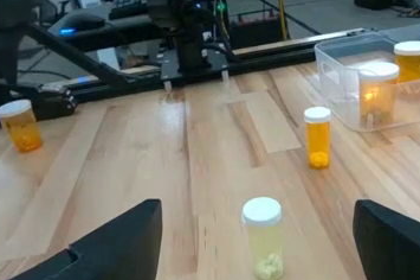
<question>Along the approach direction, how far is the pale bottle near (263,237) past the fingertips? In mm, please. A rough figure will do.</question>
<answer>139</answer>
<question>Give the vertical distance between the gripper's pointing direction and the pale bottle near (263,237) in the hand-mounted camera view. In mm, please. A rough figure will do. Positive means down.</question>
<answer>100</answer>
